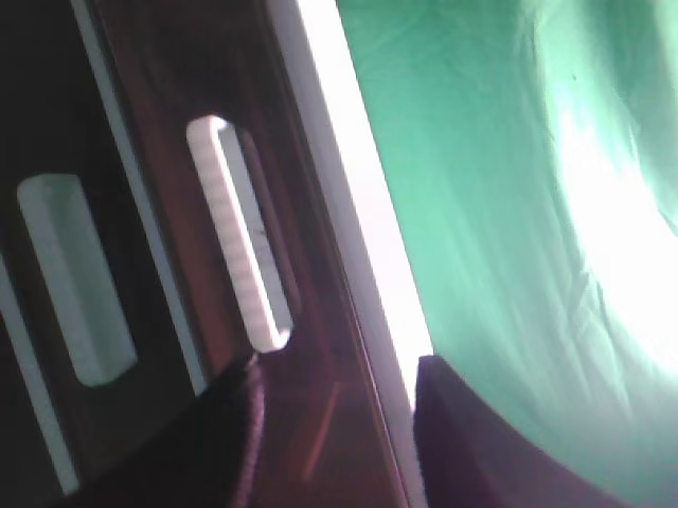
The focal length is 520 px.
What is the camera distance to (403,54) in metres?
0.444

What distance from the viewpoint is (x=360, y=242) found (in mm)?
242

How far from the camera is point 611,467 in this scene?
0.455 m

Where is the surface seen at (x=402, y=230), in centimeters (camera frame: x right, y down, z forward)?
(5.4, -0.4, 46.0)

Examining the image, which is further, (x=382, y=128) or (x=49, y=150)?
(x=382, y=128)

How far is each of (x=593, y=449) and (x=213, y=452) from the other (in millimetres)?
474

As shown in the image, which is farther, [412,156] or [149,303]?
[412,156]

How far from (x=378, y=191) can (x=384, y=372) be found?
10.3cm

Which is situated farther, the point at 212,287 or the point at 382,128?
the point at 382,128

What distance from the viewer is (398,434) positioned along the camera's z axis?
0.826ft

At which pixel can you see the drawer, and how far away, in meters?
[202,127], 0.228 meters

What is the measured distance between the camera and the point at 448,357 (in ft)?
1.542

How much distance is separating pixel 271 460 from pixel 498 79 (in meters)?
0.337

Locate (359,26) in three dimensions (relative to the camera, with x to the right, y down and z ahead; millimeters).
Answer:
(16, -179, 449)

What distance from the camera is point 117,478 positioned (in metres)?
0.069

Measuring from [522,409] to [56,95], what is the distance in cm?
42.9

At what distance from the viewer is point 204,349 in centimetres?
26.7

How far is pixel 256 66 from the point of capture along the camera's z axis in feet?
0.813
